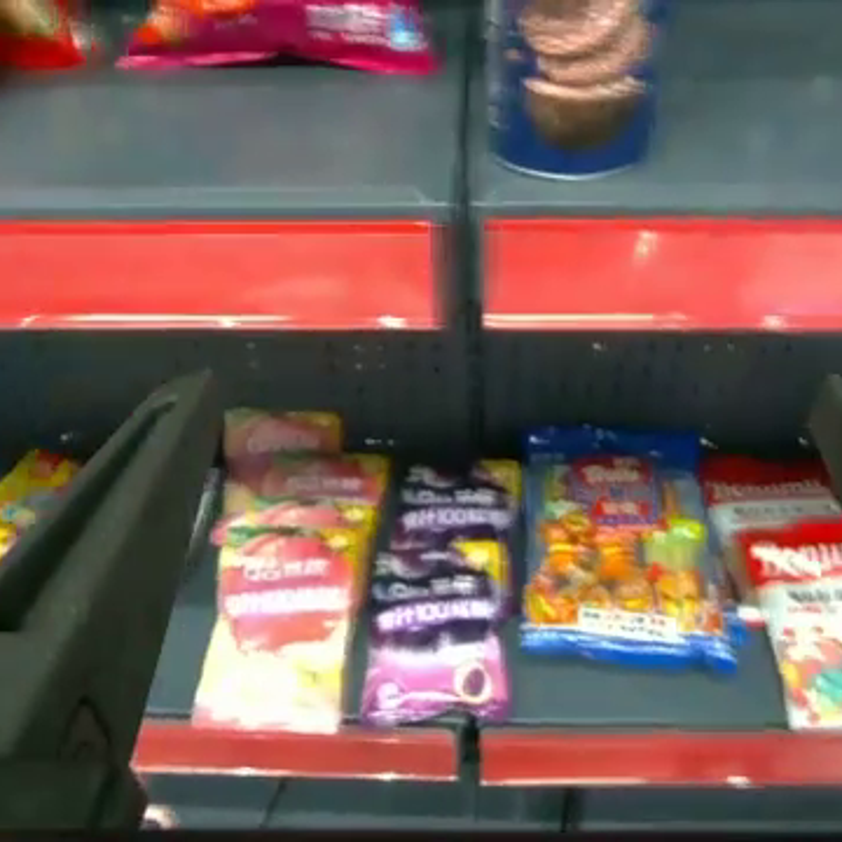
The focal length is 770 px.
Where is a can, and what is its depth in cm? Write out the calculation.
Pixel: (571, 47)
Endpoints: (489, 88), (656, 88)
Size in pixels = 656 - 489 = 167 px
True size ≈ 6.3 cm
Depth = focal length × true size / size in pixels = 770 × 6.3 / 167 = 29.0 cm
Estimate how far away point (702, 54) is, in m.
0.41
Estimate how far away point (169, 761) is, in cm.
57.1
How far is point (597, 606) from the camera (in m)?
0.59
